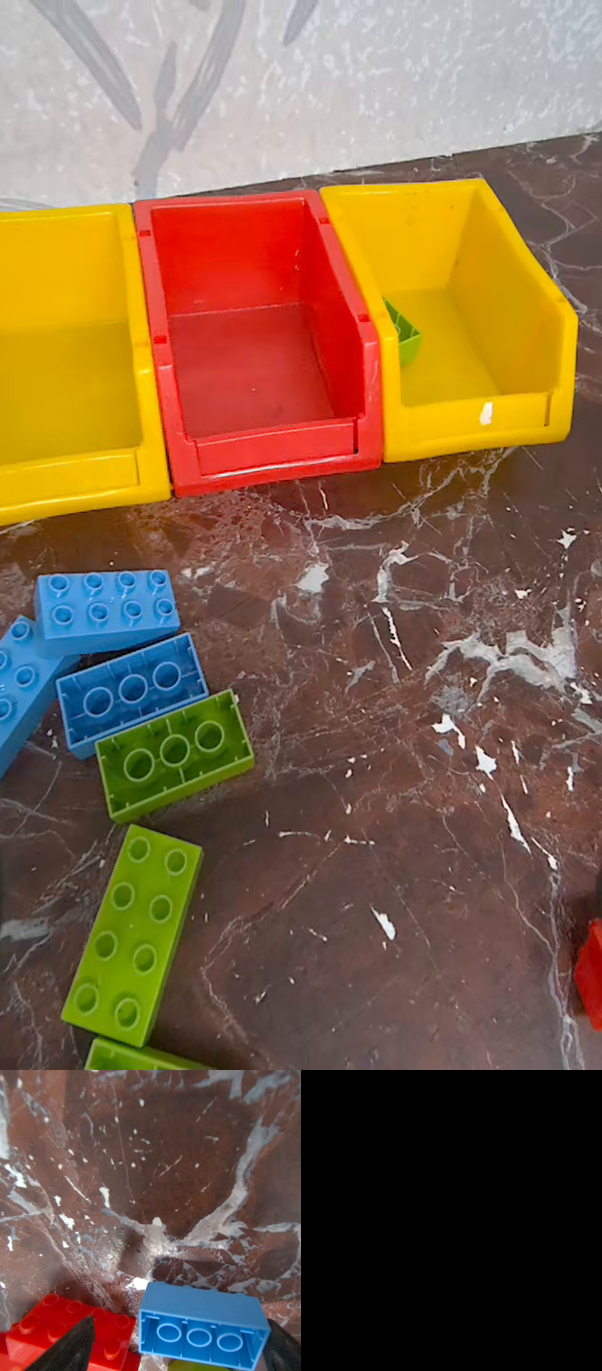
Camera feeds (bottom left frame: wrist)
**Question:** Sanity check: how long is the blue brick @ (202, 1328) really? Reply in plain English.
**Answer:** Physically, the blue brick @ (202, 1328) is about 6.5 centimeters in length.

